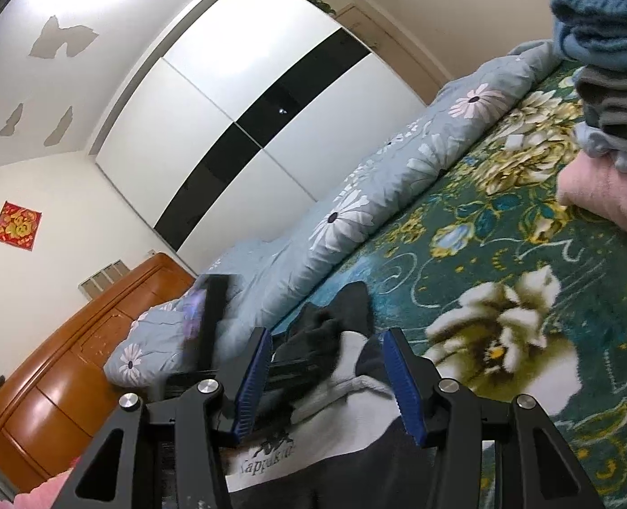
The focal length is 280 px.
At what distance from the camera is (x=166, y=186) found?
1.822m

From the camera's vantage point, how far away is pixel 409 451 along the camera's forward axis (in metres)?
0.136

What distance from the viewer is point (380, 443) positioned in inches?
6.26

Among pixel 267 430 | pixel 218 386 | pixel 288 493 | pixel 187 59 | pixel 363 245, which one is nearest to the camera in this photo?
pixel 218 386

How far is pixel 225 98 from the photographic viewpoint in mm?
1595

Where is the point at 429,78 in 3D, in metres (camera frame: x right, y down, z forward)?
(1.385, -2.176, 2.642)

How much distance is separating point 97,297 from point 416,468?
1.538 meters

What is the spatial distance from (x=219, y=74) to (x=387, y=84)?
1.141 metres

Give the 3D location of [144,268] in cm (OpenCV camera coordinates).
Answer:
(-106.0, 8.1, 149.0)

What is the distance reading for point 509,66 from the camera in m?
0.426

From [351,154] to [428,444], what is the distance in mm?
1790

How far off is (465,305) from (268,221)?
5.621 ft

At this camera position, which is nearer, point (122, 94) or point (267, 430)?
point (267, 430)

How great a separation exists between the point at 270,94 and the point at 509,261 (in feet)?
5.899

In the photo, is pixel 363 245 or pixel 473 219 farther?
pixel 363 245

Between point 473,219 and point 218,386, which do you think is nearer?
point 218,386

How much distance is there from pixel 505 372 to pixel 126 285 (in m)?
1.657

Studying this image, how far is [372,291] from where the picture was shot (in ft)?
1.358

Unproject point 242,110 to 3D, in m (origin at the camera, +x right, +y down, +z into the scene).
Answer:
(-0.482, -0.969, 1.625)

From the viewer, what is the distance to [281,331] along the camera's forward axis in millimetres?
608

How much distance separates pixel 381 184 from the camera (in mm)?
575

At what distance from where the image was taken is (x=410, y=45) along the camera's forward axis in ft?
7.929

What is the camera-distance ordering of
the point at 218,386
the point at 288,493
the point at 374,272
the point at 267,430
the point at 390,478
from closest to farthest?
the point at 218,386, the point at 390,478, the point at 288,493, the point at 267,430, the point at 374,272
